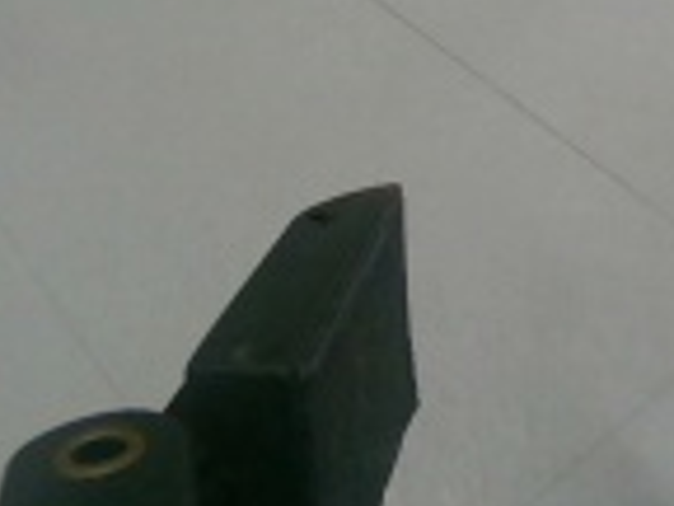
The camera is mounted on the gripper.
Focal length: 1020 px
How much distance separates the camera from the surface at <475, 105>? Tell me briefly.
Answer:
The range from the camera to the surface at <475, 105> is 20.8 cm.
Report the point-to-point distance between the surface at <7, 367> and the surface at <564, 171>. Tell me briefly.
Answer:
A string stretched from the surface at <7, 367> to the surface at <564, 171> would measure 10.5 cm.
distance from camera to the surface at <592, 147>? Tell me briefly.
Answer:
From where the picture was taken, the surface at <592, 147> is about 19.3 cm away.
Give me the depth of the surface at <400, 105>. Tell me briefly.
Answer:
The range from the camera to the surface at <400, 105> is 21.3 cm.
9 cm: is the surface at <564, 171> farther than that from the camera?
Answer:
Yes.
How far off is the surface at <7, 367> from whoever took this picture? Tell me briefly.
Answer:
The camera is separated from the surface at <7, 367> by 19.3 cm.
